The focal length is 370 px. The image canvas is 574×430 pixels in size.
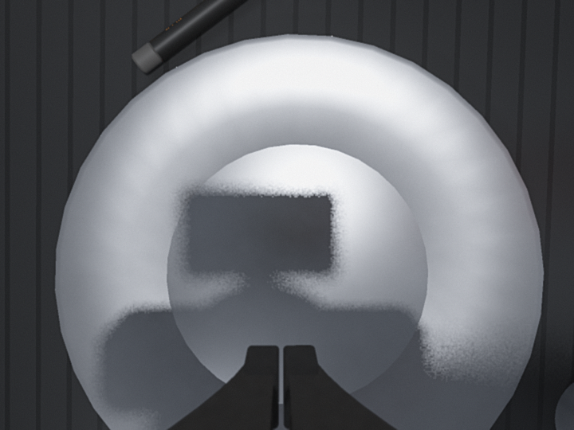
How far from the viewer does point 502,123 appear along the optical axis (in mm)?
208

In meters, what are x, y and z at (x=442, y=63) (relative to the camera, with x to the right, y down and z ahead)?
(0.088, -0.086, 0.208)

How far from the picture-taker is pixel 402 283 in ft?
0.68

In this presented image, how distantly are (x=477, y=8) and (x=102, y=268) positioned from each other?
0.26 meters

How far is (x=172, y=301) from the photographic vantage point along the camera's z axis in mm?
210

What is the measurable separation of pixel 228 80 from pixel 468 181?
0.14m

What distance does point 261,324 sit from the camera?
0.21m

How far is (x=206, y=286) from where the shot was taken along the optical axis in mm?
209

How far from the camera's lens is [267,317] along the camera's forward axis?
20.9 cm

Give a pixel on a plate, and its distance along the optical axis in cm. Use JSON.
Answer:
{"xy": [300, 239], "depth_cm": 20.8}

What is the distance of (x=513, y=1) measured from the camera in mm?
206

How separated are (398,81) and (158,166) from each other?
0.14m

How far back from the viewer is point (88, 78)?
211 mm

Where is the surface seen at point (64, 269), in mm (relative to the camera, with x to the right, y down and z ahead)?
(-119, 29, 195)

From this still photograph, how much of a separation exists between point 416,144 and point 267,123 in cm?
8.2
